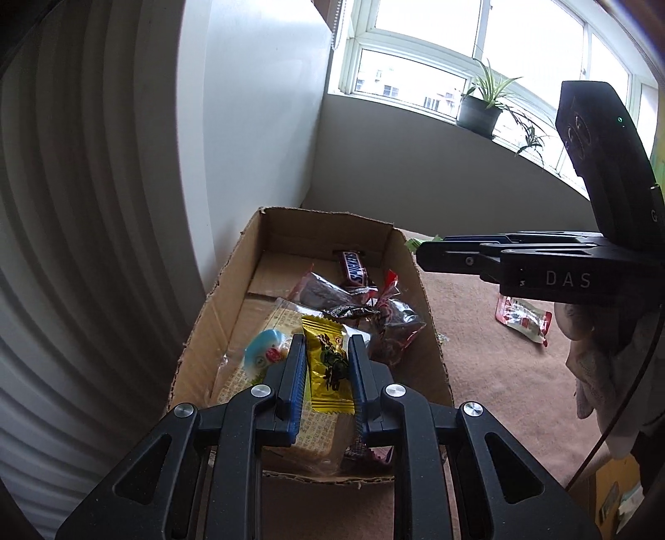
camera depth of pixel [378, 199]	801 mm
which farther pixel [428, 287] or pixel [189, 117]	pixel [428, 287]
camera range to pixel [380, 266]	316 mm
